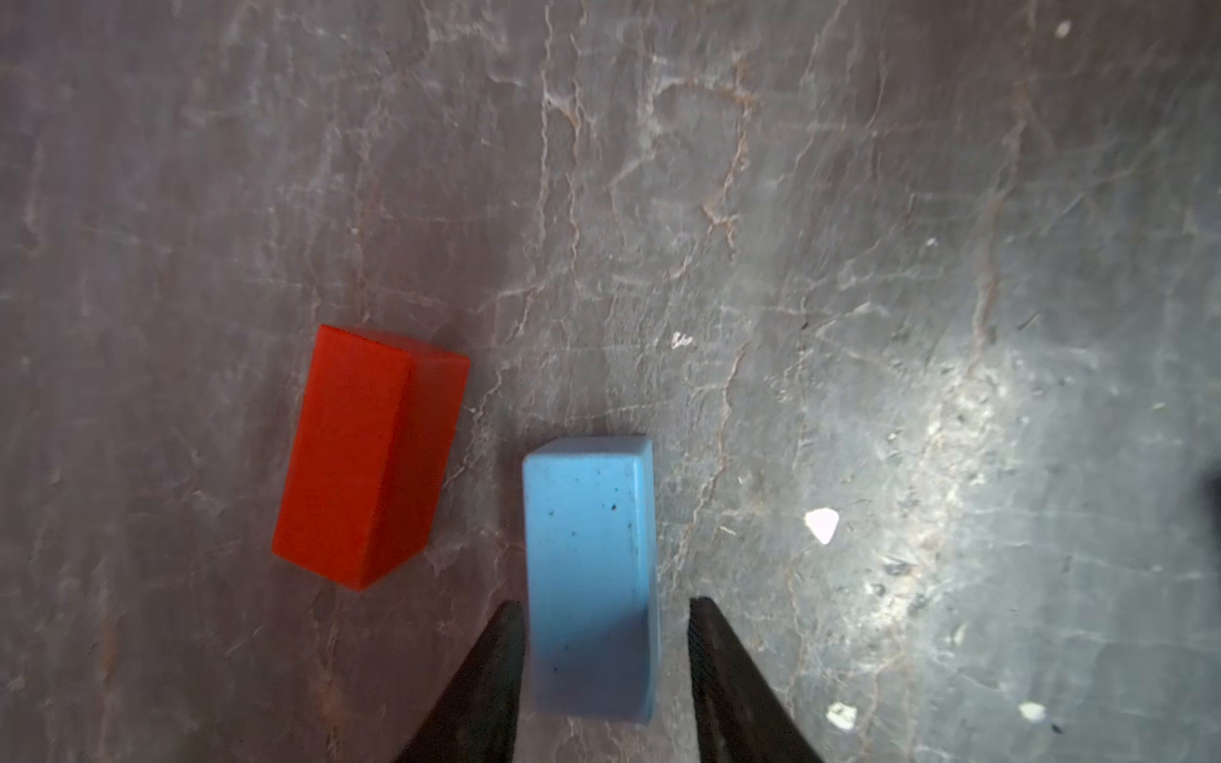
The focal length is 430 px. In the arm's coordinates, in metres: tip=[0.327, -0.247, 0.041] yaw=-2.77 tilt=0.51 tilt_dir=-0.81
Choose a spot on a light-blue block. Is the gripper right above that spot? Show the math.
Light-blue block: at (589, 562)
Spot straight below the gripper: (610, 613)
Gap right in the image ~ -0.005 m
Gap up in the image ~ 0.010 m
Image right, in the arm's axes = (cos(yaw), sin(yaw)) = (cos(-2.77), sin(-2.77)) = (-0.932, -0.363)
Image up, in the arm's axes = (-sin(yaw), cos(yaw)) = (0.363, -0.932)
Move = gap right * image right + gap up * image up = -0.005 * (-0.932, -0.363) + 0.010 * (0.363, -0.932) = (0.008, -0.008) m
Target = tip + move = (0.327, -0.247) + (0.008, -0.008) = (0.335, -0.255) m
Distance to move = sqrt(0.008**2 + (-0.008)**2) = 0.011 m
Lined up (within 0.02 m)? 0.011 < 0.02, so yes
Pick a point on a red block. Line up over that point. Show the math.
Red block: at (366, 455)
Spot straight below the gripper: (610, 613)
Gap right in the image ~ -0.061 m
Gap up in the image ~ 0.033 m
Image right, in the arm's axes = (cos(yaw), sin(yaw)) = (cos(-2.77), sin(-2.77)) = (-0.932, -0.363)
Image up, in the arm's axes = (-sin(yaw), cos(yaw)) = (0.363, -0.932)
Move = gap right * image right + gap up * image up = -0.061 * (-0.932, -0.363) + 0.033 * (0.363, -0.932) = (0.069, -0.009) m
Target = tip + move = (0.327, -0.247) + (0.069, -0.009) = (0.396, -0.256) m
Distance to move = sqrt(0.069**2 + (-0.009)**2) = 0.070 m
Lined up before the move (within 0.02 m)? 0.070 >= 0.02, so no
